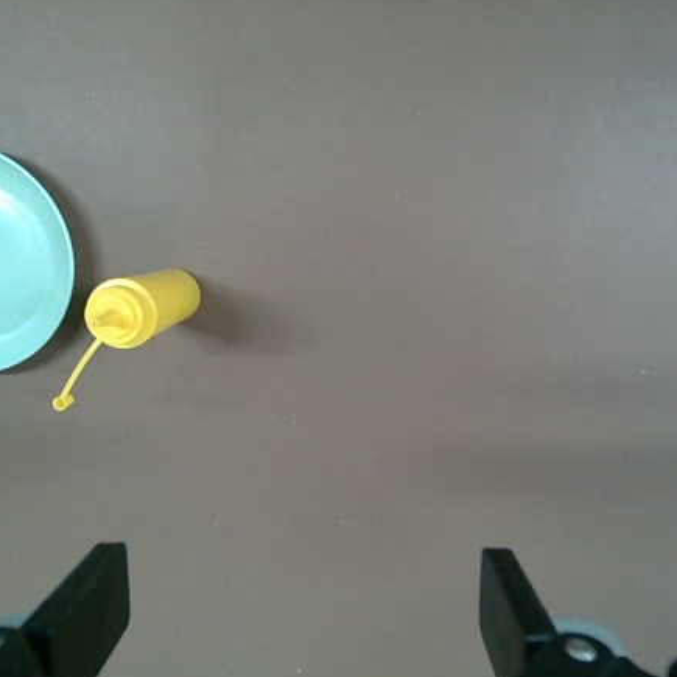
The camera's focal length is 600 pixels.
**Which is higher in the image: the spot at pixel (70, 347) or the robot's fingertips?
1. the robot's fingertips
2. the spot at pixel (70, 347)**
2

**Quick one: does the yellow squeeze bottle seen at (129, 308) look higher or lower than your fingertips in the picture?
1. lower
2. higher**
2

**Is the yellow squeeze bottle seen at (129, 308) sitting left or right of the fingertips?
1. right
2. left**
2

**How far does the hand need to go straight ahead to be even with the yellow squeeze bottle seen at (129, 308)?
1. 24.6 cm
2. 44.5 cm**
1

